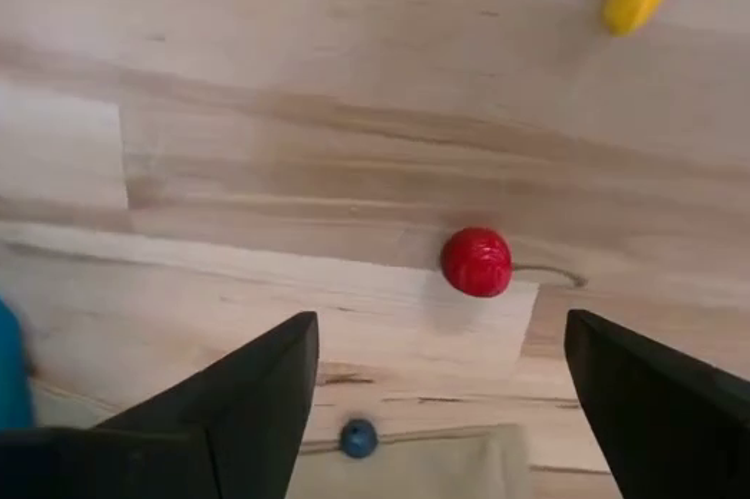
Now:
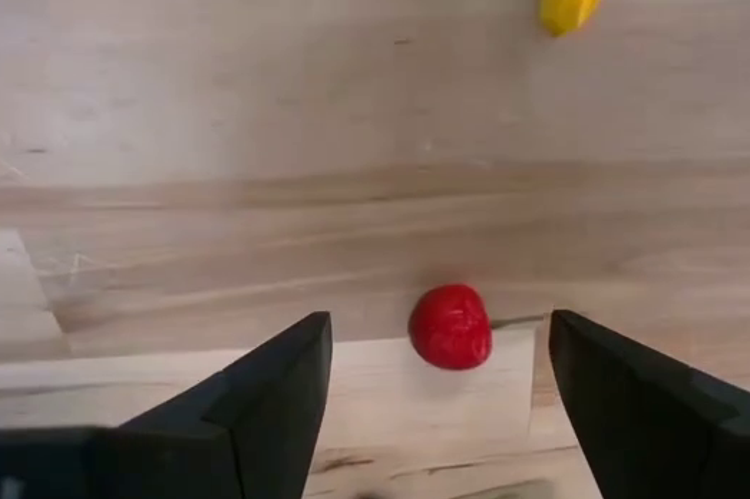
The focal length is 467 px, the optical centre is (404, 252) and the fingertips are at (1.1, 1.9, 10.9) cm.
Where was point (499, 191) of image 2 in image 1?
[537, 155]
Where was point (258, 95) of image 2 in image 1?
[363, 32]
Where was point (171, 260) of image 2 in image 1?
[245, 159]
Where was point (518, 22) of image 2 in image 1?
[584, 16]
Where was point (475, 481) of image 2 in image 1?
[456, 416]
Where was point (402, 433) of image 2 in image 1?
[404, 359]
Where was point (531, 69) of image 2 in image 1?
[585, 58]
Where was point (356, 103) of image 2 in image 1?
[440, 57]
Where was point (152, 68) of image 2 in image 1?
out of view
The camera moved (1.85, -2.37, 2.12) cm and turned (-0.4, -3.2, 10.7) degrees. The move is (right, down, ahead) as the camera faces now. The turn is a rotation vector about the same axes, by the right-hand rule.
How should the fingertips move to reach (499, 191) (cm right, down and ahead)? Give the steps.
In image 1: (537, 155)
Lens distortion: small
Corrected for the turn = (537, 155) rotated by (0.4, 3.2, -10.7) degrees = (545, 124)
Disparity in y = 124 - 191 = -67 px
Pixels from centre = 124 - 252 = -128 px
Depth = (focal length · move down - pixels from centre · move ahead) / disparity = (467 · (-2.37) - (-128) · 2.12) / (-67) = (-1106.79 - (-271.36)) / (-67) = -835.43 / (-67) = 12.5 cm
Right of the camera = (x - centre x) · depth / focal length = (499 - 404) · 12.5 / 467 = 2.5 cm
Down from the camera = (y - centre y) · depth / focal length = (191 - 252) · 12.5 / 467 = -1.6 cm
From the fingertips = (right, down, depth) - fingertips = (2.5, -1.6, 12.5) - (1.1, 1.9, 10.9) = (1.4, -3.5, 1.6) cm
Would the fingertips close on that exact spot? no
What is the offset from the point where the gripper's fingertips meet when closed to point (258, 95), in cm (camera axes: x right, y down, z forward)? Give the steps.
In image 1: (363, 32)
Lens distortion: small
Corrected for the turn = (363, 32) rotated by (0.4, 3.2, -10.7) degrees = (349, 38)
Disparity in x = 349 - 258 = 91 px
Pixels from centre = 349 - 404 = -55 px
Depth = (focal length · move right - pixels from centre · move ahead) / disparity = (467 · 1.85 - (-55) · 2.12) / 91 = (863.95 - (-116.6)) / 91 = 980.55 / 91 = 10.8 cm
Right of the camera = (x - centre x) · depth / focal length = (258 - 404) · 10.8 / 467 = -3.4 cm
Down from the camera = (y - centre y) · depth / focal length = (95 - 252) · 10.8 / 467 = -3.6 cm
From the fingertips = (right, down, depth) - fingertips = (-3.4, -3.6, 10.8) - (1.1, 1.9, 10.9) = (-4.5, -5.5, -0.1) cm
Would the fingertips close on that exact spot? no
